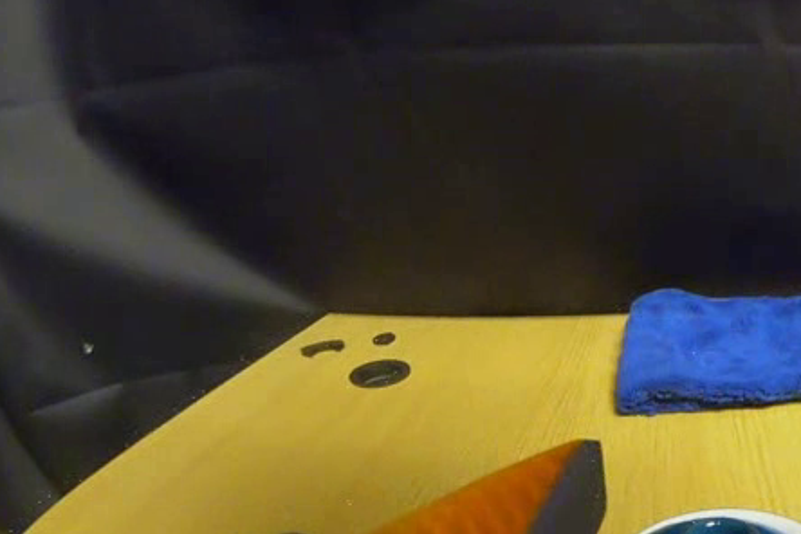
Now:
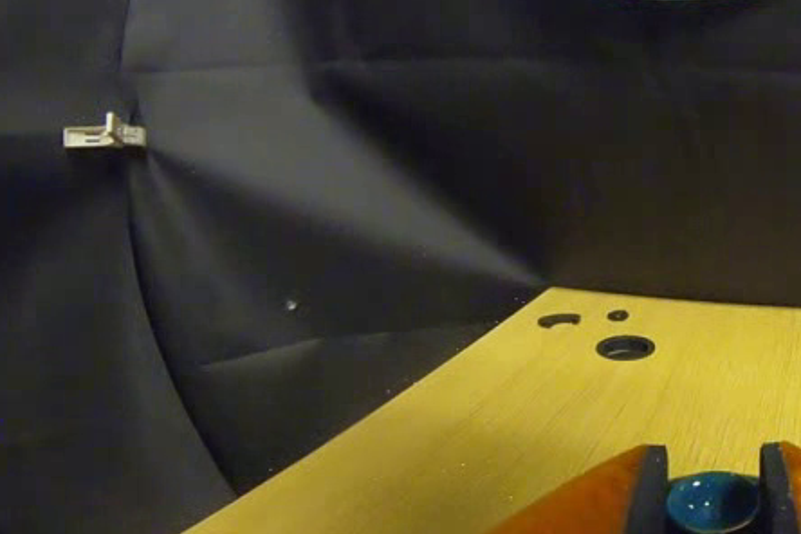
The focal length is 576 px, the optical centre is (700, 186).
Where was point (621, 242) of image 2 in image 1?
[371, 258]
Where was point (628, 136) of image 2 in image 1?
[350, 139]
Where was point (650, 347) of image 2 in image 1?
[406, 371]
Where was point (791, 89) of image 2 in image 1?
[507, 66]
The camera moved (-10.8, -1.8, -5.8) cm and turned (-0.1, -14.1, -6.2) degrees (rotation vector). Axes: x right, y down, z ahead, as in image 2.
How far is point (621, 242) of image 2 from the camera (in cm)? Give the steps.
Match in image 1: (371, 258)
Lens distortion: too large to triangulate
Estimated depth ~ 59.5 cm
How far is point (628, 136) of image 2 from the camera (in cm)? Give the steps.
Match in image 1: (350, 139)
Lens distortion: too large to triangulate
Estimated depth ~ 53.3 cm
